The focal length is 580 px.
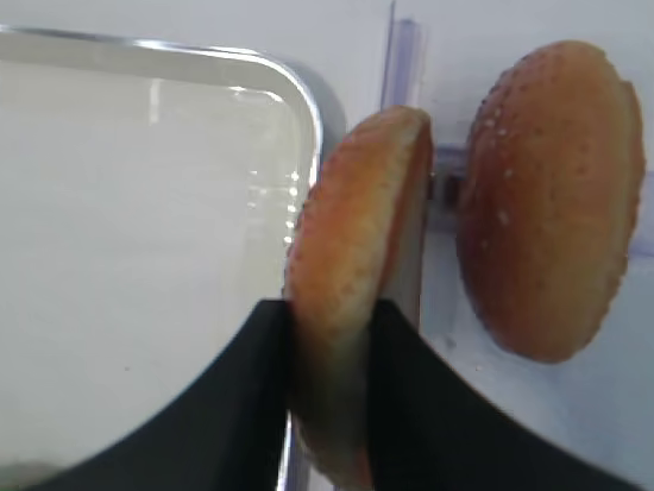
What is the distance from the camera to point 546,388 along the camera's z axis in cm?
23.7

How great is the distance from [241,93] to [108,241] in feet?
0.276

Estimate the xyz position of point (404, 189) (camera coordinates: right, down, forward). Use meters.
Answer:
(0.017, -0.012, 0.124)

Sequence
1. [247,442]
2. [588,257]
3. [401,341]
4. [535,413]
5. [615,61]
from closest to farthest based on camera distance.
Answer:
1. [247,442]
2. [401,341]
3. [588,257]
4. [615,61]
5. [535,413]

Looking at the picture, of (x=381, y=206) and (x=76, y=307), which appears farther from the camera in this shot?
(x=76, y=307)

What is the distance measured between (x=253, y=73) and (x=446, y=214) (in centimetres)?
9.3

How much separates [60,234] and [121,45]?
0.087 meters

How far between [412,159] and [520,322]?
0.057 metres

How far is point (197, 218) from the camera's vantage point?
0.241 metres

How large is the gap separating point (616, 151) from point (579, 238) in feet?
0.071

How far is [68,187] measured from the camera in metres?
0.244

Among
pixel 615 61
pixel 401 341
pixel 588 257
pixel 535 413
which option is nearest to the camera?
pixel 401 341

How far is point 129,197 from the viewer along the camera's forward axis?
0.242 meters

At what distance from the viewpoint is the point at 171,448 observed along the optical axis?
0.223ft

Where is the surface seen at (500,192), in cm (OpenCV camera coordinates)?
(4.5, -1.4, 15.0)

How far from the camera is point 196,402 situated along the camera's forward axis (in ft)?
0.263

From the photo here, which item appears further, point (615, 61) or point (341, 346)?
point (615, 61)

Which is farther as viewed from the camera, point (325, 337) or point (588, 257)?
point (588, 257)

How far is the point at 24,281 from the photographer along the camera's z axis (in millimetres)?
251

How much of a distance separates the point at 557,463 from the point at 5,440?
0.267 metres

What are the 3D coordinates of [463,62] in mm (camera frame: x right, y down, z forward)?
(53, -71, 224)

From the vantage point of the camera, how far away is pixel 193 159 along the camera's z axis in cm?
23.7

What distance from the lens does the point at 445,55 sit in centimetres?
22.4
